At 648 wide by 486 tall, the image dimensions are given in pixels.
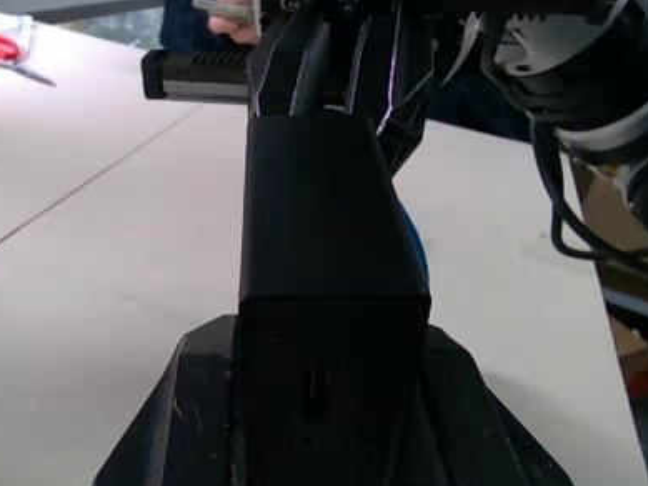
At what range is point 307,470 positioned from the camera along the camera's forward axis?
0.078 metres

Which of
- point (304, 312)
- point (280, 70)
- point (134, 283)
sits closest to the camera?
point (304, 312)

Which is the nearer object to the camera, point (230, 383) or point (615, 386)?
point (230, 383)

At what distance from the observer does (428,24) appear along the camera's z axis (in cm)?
14.5

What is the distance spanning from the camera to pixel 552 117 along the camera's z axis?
0.284 m

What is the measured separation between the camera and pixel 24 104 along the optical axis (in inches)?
22.40

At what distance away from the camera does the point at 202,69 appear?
17.7 cm

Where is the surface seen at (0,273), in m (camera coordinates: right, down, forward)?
(-0.183, 0.017, 0.351)

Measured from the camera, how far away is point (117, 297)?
35.6 centimetres

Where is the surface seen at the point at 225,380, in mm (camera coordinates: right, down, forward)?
(-11, 16, 73)

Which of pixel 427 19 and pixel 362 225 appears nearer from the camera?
pixel 362 225

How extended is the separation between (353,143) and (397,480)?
45 mm

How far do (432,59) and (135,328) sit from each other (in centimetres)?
23.9

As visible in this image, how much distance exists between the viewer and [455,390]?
0.076 m

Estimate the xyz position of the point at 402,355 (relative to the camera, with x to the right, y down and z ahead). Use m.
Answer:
(0.008, 0.012, 0.071)

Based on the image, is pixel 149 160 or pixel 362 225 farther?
pixel 149 160

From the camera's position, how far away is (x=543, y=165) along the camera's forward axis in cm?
30.2

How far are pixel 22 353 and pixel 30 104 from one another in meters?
0.348

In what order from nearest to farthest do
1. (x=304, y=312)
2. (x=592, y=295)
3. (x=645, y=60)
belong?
(x=304, y=312)
(x=645, y=60)
(x=592, y=295)

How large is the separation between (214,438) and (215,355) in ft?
0.052

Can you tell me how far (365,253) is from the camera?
0.241ft

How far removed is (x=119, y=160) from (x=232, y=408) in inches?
18.76

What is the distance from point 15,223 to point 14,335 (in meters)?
0.113
